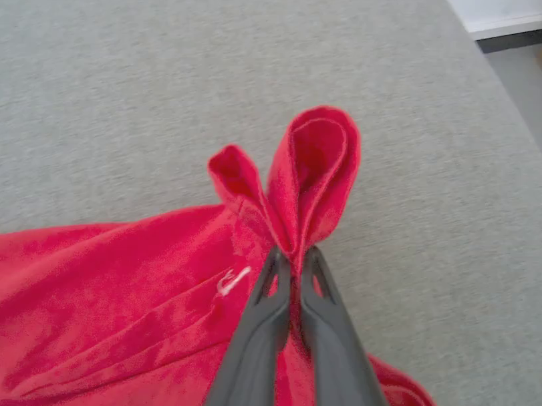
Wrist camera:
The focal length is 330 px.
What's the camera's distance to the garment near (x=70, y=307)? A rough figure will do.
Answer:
roughly 16cm
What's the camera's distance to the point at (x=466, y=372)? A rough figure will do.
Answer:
roughly 16cm
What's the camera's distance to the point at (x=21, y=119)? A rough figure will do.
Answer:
roughly 22cm
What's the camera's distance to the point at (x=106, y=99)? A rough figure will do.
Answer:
roughly 22cm
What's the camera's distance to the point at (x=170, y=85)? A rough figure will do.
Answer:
roughly 22cm
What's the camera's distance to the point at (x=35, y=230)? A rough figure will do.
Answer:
roughly 18cm
